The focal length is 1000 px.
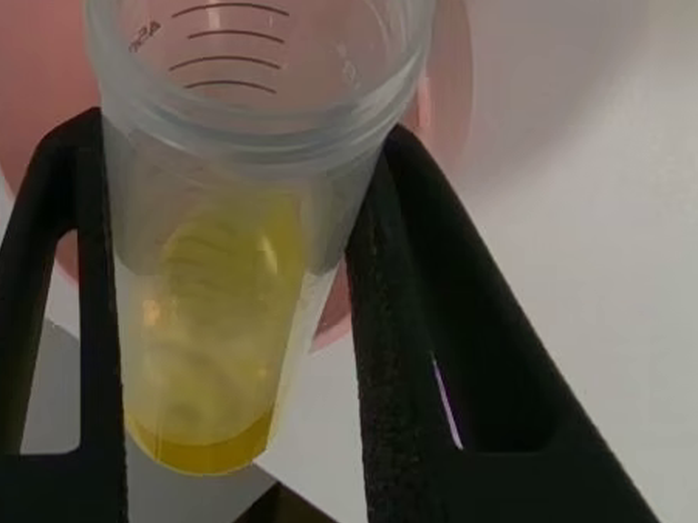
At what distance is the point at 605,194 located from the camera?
0.28 meters

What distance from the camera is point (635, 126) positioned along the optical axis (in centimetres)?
27.1

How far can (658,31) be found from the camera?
0.26 meters

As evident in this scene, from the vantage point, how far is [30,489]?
0.07 metres

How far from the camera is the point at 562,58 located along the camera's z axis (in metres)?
0.27

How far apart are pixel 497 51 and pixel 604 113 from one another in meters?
0.03

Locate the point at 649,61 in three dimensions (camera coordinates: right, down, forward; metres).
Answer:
(0.072, -0.050, 0.263)

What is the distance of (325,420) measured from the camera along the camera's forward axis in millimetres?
367

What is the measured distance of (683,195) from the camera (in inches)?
10.74

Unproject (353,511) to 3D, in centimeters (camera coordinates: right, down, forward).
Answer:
(-0.1, 9.0, 37.7)

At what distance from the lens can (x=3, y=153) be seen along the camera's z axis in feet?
0.94

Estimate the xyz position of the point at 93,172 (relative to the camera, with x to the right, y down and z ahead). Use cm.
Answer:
(-2.9, -1.0, 11.1)

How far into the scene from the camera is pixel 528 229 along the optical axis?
298 millimetres
